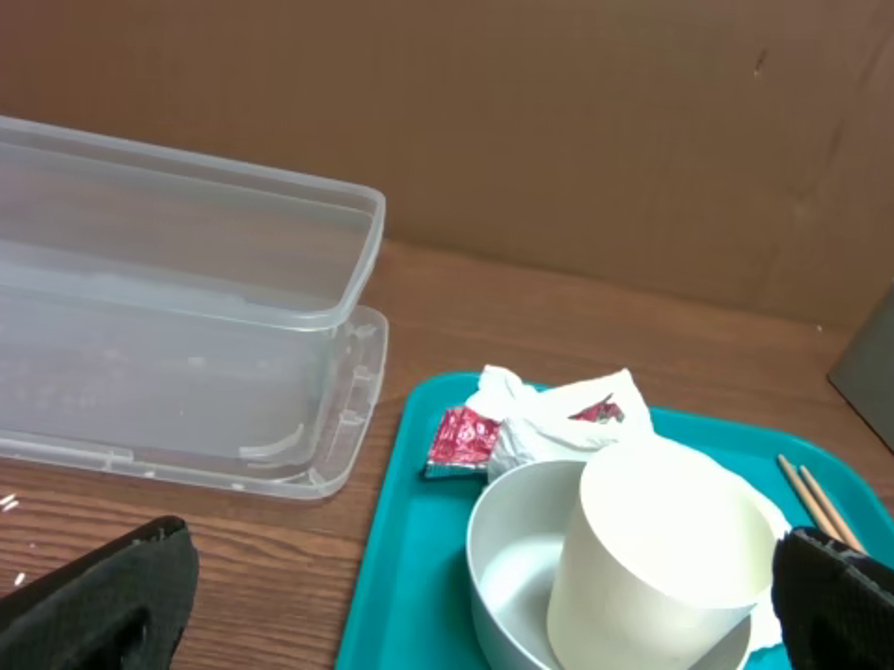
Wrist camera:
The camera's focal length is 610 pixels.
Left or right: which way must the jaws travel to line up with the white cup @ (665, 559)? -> right
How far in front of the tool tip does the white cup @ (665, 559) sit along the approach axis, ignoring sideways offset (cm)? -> 7.7 cm
